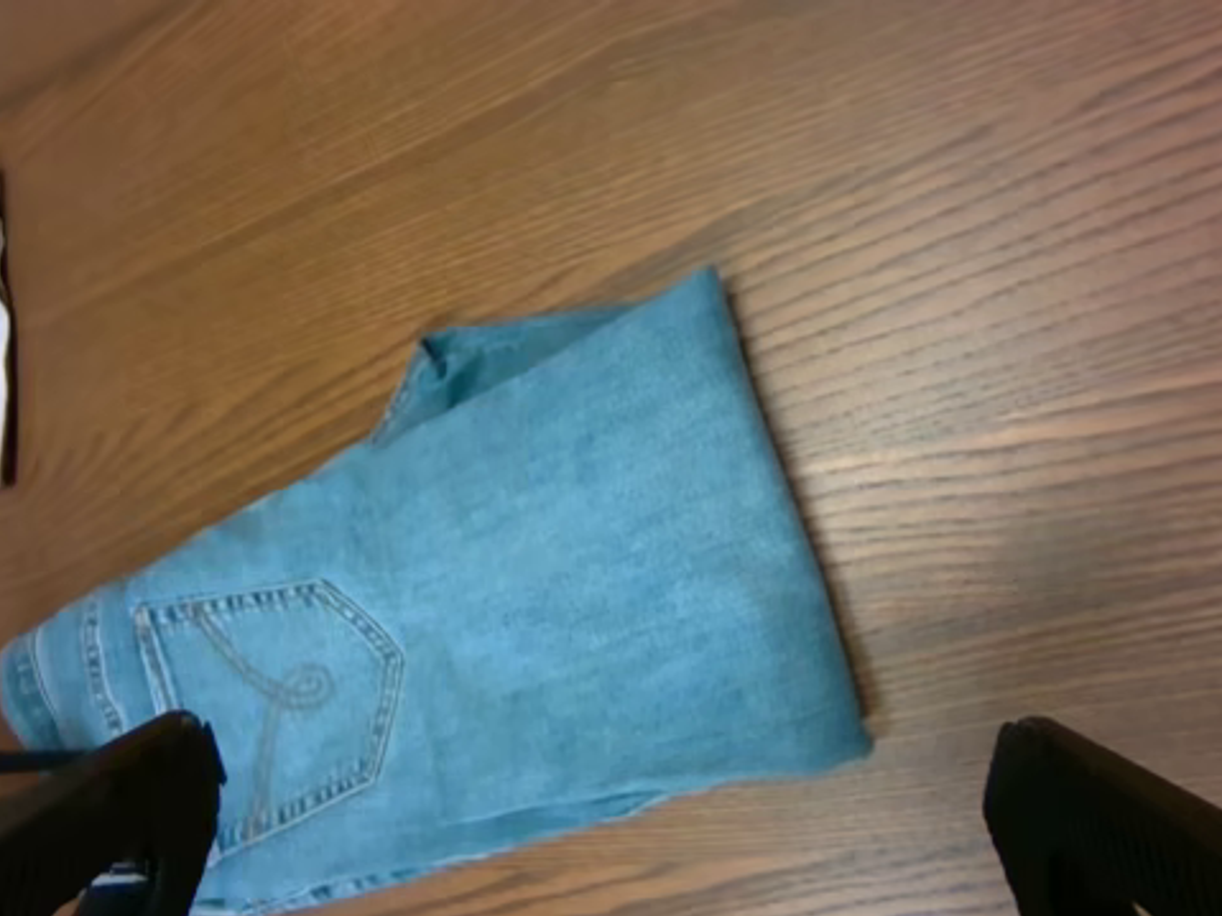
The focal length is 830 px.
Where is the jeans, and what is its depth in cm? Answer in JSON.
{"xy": [493, 641], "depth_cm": 37.1}
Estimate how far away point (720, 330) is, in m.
0.34
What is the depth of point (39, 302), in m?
0.56
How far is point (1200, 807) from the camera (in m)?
0.07
